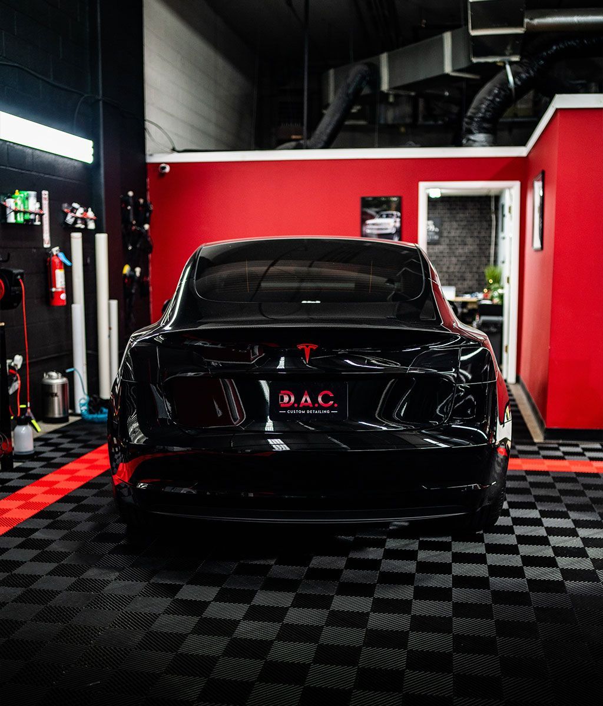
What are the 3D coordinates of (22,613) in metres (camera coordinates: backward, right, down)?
(-2.42, -0.93, 0.87)

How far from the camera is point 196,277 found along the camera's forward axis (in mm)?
3055

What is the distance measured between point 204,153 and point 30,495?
528cm

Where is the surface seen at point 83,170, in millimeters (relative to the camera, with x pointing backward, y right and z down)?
(-6480, -1945, -1630)

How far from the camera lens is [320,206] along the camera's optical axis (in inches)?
320

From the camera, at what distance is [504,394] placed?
8.71 feet

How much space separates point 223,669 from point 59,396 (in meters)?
4.09

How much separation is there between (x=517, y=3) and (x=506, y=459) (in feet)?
16.8

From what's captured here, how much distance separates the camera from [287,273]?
308 centimetres

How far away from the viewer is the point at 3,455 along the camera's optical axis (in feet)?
14.2

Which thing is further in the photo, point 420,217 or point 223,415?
point 420,217

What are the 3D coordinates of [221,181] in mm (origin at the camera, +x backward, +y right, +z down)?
(-8203, -900, -1937)

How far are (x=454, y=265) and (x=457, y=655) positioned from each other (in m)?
12.7

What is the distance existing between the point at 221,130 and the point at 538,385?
687cm

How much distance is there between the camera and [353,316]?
266cm

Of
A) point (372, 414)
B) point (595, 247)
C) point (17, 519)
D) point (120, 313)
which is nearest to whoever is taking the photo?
point (372, 414)

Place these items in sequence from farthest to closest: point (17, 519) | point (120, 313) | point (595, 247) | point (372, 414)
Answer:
point (120, 313)
point (595, 247)
point (17, 519)
point (372, 414)

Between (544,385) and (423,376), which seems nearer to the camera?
(423,376)

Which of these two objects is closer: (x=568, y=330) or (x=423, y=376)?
(x=423, y=376)

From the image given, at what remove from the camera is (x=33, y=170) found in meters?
5.59

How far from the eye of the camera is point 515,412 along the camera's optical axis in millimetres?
6379

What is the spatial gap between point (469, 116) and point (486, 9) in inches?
93.9

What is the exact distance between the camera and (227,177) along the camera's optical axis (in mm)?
8195
